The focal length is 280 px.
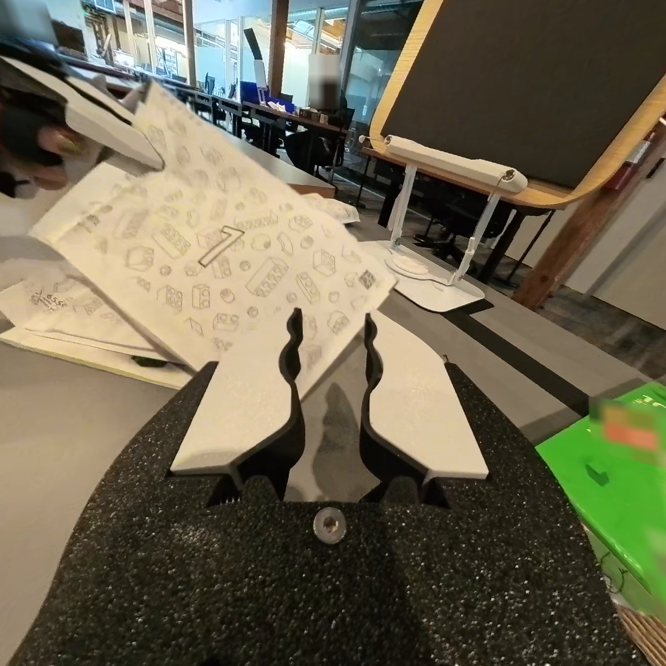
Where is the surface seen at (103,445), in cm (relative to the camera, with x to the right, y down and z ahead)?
(-12.9, 6.4, 15.7)

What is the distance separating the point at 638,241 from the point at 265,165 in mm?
3526

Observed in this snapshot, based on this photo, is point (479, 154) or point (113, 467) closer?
point (113, 467)

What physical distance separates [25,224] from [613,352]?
2.851 meters

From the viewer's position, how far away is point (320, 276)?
184mm

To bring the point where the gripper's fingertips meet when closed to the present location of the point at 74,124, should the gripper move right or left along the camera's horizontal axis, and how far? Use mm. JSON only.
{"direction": "left", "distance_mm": 174}

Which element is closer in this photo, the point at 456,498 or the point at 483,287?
the point at 456,498

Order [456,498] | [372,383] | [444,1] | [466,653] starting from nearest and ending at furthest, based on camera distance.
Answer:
[466,653] < [456,498] < [372,383] < [444,1]

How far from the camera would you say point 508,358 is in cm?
32.5

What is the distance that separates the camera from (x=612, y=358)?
384 millimetres

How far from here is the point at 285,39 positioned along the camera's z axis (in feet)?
13.439

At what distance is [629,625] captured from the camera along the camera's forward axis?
11.1 cm

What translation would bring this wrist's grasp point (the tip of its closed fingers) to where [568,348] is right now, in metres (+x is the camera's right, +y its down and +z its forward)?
(0.322, 0.030, 0.238)

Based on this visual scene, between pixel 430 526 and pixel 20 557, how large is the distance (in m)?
0.172

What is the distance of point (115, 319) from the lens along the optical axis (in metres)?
0.224

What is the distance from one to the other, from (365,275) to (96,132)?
0.687ft

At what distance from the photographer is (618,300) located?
277.2 cm

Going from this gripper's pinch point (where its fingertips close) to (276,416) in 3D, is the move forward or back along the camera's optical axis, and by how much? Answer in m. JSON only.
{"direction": "back", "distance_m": 0.069}

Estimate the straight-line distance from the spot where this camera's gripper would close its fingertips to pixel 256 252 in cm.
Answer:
8.1

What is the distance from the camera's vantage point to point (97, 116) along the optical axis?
0.622ft

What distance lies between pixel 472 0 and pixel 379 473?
555mm

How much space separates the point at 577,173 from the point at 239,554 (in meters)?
0.396

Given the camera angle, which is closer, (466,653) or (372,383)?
(466,653)

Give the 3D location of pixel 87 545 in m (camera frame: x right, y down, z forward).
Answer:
(-0.044, 0.038, 0.050)

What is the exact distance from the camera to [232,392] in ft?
0.266

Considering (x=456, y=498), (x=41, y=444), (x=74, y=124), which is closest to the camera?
(x=456, y=498)

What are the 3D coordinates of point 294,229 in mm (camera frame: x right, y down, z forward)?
(-26, -71, 193)
